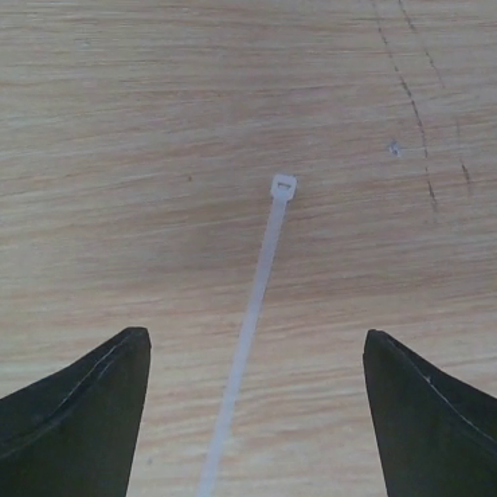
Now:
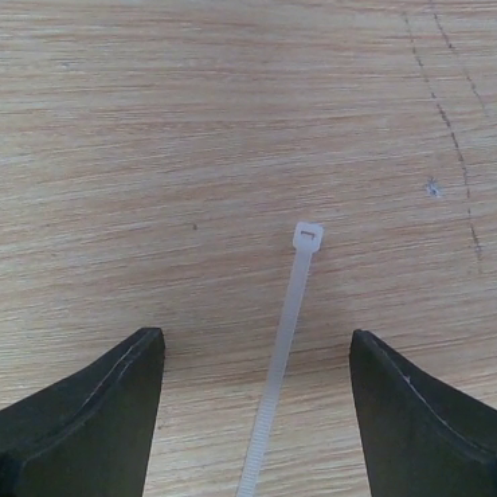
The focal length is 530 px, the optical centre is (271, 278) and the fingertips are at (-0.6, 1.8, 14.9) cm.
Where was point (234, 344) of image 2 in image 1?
[220, 279]
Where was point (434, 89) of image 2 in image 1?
[397, 63]
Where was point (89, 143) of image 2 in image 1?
[105, 107]
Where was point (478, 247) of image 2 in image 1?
[434, 201]
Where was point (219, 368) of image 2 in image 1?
[207, 299]
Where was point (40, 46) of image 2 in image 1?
[68, 28]
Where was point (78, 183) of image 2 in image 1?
[96, 140]
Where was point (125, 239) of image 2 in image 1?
[133, 188]
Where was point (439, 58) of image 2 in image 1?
[402, 37]
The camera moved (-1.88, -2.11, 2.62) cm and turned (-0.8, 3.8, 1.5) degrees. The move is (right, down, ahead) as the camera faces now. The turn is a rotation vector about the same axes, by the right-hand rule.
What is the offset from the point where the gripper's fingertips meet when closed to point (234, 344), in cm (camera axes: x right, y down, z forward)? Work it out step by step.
Same point in image 1: (220, 279)
Lens distortion: small
Without the rotation = (220, 279) rotated by (0.8, -3.8, -1.5) degrees = (184, 273)
Parallax in y = 273 - 344 = -71 px
Pixels from centre = 273 - 278 = -5 px
Depth = (focal length * move down - pixels from centre * move ahead) / parallax = (530 * (-2.11) - (-5) * 2.62) / (-71) = (-1118.3 - (-13.1)) / (-71) = -1105.2 / (-71) = 15.6 cm
Right of the camera = (x - centre x) * depth / focal length = (234 - 271) * 15.6 / 530 = -1.1 cm
Down from the camera = (y - centre y) * depth / focal length = (344 - 278) * 15.6 / 530 = 1.9 cm
Offset = (right, down, depth) - fingertips = (-1.1, 1.9, 15.6) - (-0.6, 1.8, 14.9) = (-0.5, 0.1, 0.7) cm
Between the fingers? yes
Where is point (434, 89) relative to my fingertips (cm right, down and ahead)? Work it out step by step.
Same point in image 1: (397, 63)
Lens distortion: small
Without the rotation = (397, 63) rotated by (0.8, -3.8, -1.5) degrees = (355, 54)
Parallax in x = 355 - 434 = -79 px
Pixels from centre = 355 - 271 = 84 px
Depth = (focal length * move right - pixels from centre * move ahead) / parallax = (530 * (-1.88) - 84 * 2.62) / (-79) = (-996.4 - 220.08) / (-79) = -1216.48 / (-79) = 15.4 cm
Right of the camera = (x - centre x) * depth / focal length = (434 - 271) * 15.4 / 530 = 4.7 cm
Down from the camera = (y - centre y) * depth / focal length = (89 - 278) * 15.4 / 530 = -5.5 cm
Offset = (right, down, depth) - fingertips = (4.7, -5.5, 15.4) - (-0.6, 1.8, 14.9) = (5.3, -7.3, 0.5) cm
Between the fingers? no
